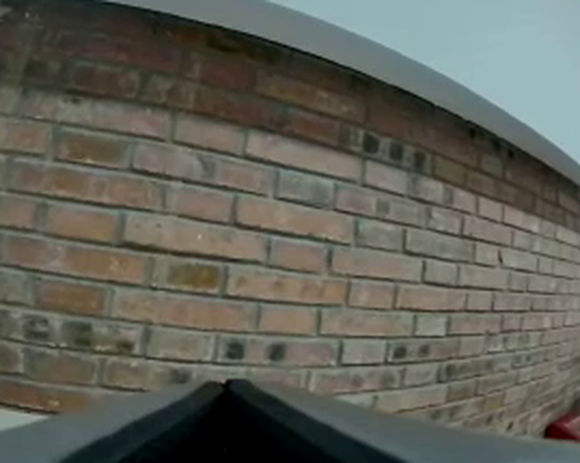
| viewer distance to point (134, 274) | 45.8cm. |
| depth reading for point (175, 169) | 48.3cm. |
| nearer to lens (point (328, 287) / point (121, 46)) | Point (121, 46). |
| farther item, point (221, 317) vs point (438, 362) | Point (438, 362). |
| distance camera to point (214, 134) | 50.9cm. |
